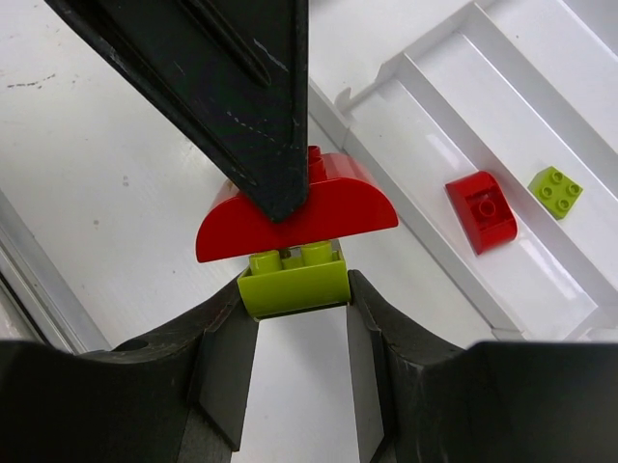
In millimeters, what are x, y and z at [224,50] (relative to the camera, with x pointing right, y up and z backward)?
(-23, 44, -93)

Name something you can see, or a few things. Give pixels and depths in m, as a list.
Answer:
- lime brick (293, 282): 0.114 m
- red brick (481, 210): 0.296 m

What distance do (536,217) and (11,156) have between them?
1.424 feet

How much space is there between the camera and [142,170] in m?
0.313

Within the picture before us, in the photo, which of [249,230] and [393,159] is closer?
[249,230]

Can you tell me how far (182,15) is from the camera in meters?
0.089

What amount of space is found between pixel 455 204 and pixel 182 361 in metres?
0.281

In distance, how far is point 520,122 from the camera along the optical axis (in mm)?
332

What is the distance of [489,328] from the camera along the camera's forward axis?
0.988 feet

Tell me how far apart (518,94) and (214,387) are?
1.184ft

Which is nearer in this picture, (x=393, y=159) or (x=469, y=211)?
(x=469, y=211)

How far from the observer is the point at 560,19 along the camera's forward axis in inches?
13.92

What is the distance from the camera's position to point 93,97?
0.322 meters

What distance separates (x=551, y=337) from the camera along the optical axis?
300 millimetres

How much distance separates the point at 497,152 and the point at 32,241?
0.393 m

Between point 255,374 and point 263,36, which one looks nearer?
point 263,36

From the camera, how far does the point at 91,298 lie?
11.54 inches

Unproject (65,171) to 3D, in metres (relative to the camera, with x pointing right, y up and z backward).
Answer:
(-0.209, 0.048, -0.310)
